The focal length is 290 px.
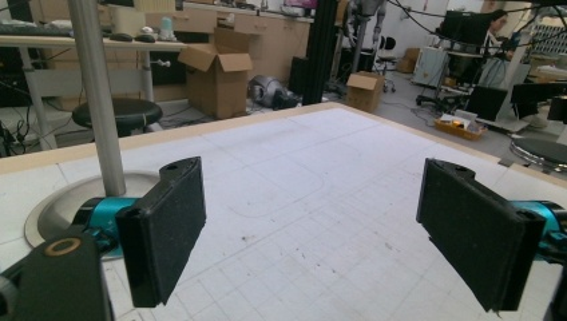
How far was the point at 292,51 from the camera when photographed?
3.32 meters

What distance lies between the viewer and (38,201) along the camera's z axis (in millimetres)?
300

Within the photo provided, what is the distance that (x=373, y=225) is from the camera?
326mm

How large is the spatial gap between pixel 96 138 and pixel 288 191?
0.21m

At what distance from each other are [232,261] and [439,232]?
20.5cm

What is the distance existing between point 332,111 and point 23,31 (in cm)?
141.1

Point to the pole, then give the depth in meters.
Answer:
(96, 100), 0.243 meters

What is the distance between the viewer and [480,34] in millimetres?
3036

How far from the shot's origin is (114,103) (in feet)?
3.95

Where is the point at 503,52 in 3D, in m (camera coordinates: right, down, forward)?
(2.376, -1.164, 3.111)

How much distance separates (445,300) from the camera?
0.24 metres

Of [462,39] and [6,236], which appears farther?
[462,39]

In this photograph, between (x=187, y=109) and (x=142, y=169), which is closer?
(x=142, y=169)

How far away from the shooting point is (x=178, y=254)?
0.07m

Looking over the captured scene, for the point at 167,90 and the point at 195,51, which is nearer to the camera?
the point at 195,51

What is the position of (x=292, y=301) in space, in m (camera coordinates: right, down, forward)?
(0.007, 0.111, 0.227)

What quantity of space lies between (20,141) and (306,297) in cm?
209.6

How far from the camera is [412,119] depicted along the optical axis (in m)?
3.02
